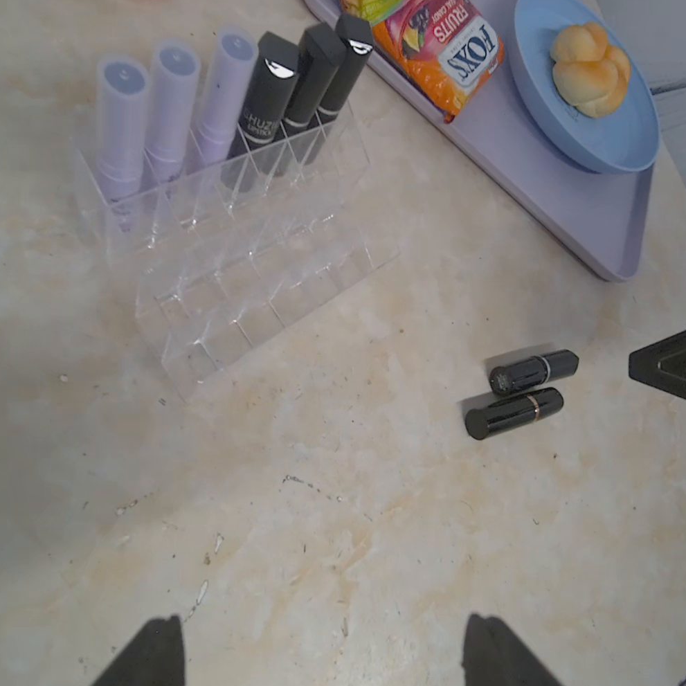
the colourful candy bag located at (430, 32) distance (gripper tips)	399 millimeters
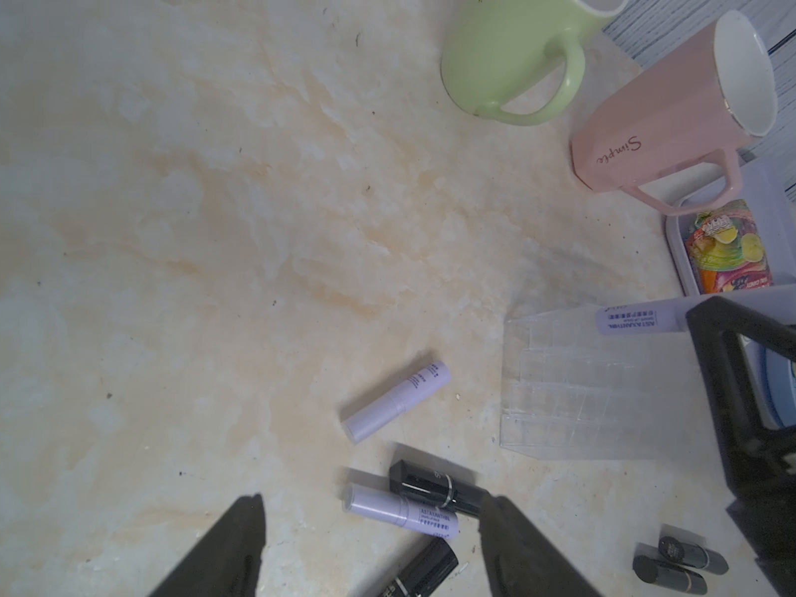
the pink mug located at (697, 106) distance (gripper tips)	312 millimeters
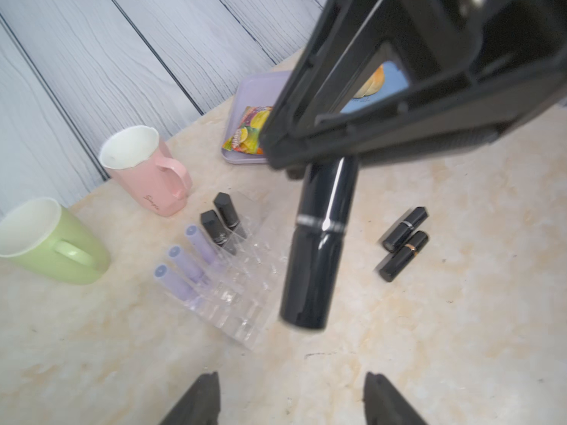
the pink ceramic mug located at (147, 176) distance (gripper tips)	323 millimeters
